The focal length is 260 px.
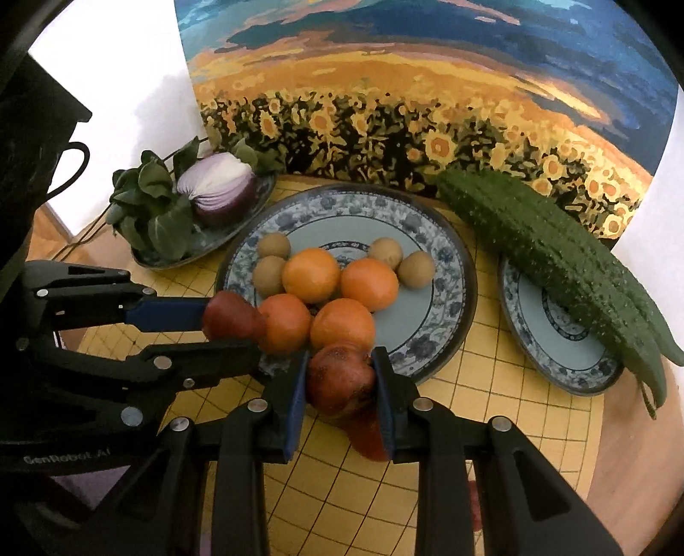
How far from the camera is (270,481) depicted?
4.47 inches

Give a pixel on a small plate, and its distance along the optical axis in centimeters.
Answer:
[552,342], 13.7 centimeters

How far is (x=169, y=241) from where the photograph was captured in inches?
6.96

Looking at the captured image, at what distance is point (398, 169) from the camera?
224 millimetres

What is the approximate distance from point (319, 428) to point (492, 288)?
0.489ft

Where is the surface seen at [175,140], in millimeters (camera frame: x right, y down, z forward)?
(-263, -230, 302)

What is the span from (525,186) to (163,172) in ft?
1.030

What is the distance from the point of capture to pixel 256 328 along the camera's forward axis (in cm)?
11.7

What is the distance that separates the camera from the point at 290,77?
17.8 cm

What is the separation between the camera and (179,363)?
8.2 centimetres

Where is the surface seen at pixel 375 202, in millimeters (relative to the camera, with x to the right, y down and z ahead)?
(27, -70, 210)

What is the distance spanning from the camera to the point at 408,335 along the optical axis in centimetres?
15.1

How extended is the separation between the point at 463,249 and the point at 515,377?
0.094m

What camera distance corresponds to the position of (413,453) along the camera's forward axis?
6.4 cm

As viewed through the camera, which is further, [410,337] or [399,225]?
[399,225]

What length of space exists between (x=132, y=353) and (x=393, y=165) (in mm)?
285

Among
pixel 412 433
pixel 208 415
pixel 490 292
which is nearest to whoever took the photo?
pixel 412 433

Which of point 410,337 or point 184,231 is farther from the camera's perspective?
point 184,231
